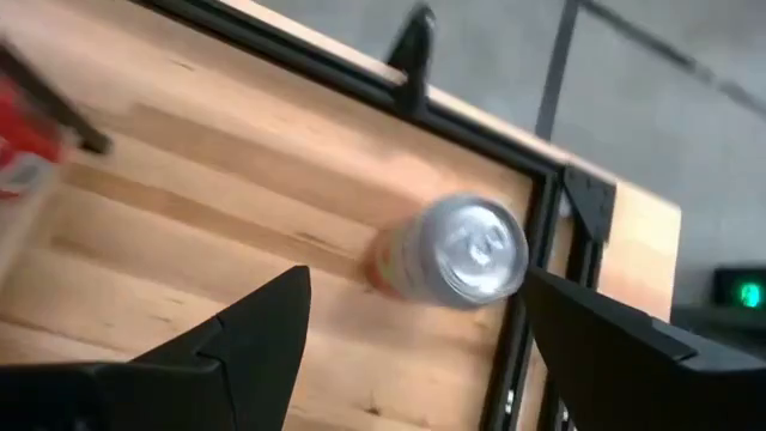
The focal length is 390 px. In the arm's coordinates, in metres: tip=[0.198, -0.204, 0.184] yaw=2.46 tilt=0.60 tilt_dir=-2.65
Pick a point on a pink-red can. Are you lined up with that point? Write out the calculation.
Pink-red can: pixel (453, 254)
Going straight down, the gripper lands at: (337, 286)
Error right in the picture: about 0.044 m
Error up in the picture: about 0.016 m
Picture right, in the arm's axes = (cos(yaw), sin(yaw)) = (cos(2.46), sin(2.46)) = (-0.777, 0.630)
Picture up, in the arm's axes = (-sin(yaw), cos(yaw)) = (-0.630, -0.777)
Move = error right * picture right + error up * picture up = 0.044 * (-0.777, 0.630) + 0.016 * (-0.630, -0.777) = (-0.044, 0.015) m
New position = tip + move = (0.198, -0.204) + (-0.044, 0.015) = (0.154, -0.189) m
Length of the move = sqrt((-0.044)^2 + 0.015^2) = 0.046 m
Lined up (within 0.02 m)? 0.046 >= 0.02, so no
